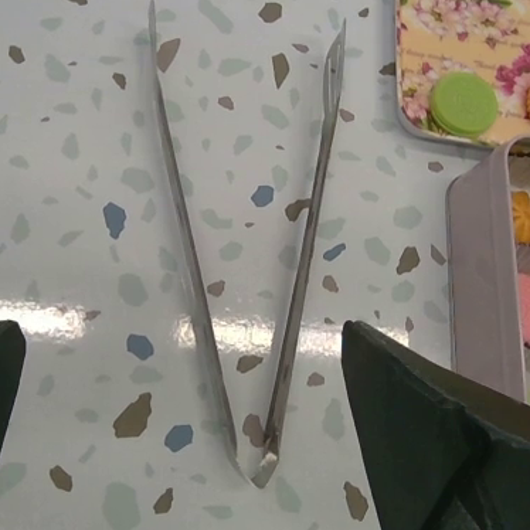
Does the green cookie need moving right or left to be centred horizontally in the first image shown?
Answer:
left
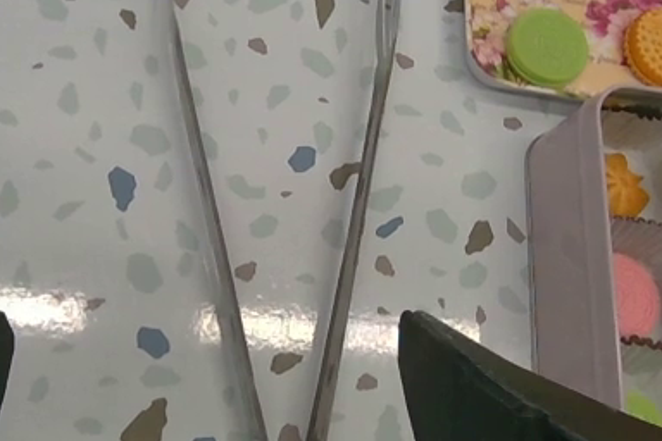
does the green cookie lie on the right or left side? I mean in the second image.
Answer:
right
